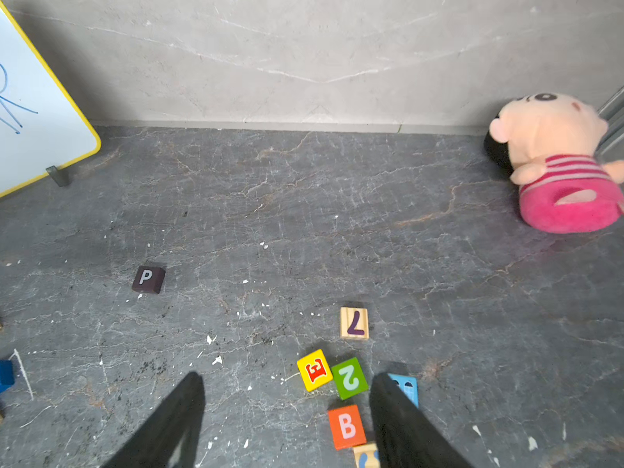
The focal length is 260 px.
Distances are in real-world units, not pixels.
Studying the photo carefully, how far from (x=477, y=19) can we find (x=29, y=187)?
711 mm

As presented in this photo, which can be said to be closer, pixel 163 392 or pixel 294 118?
pixel 163 392

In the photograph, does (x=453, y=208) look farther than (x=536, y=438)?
Yes

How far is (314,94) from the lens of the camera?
0.440 metres

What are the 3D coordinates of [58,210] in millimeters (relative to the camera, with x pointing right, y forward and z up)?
(-400, 380, 35)

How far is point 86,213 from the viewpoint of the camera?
1.241ft

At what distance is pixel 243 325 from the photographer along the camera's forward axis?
0.308 m

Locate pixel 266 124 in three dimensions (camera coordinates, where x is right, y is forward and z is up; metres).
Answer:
(-0.083, 0.462, 0.181)

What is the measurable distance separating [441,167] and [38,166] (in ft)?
2.067

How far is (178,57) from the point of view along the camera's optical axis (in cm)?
39.6

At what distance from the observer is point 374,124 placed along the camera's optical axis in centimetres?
47.1

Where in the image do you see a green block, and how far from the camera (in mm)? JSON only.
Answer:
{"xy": [350, 378], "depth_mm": 271}

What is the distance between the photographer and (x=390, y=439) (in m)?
0.081

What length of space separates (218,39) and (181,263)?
30.8cm

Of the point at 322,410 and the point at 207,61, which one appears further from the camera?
the point at 207,61

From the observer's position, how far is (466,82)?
420 millimetres

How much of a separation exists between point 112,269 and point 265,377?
250mm

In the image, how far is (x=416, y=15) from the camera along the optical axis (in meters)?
0.351
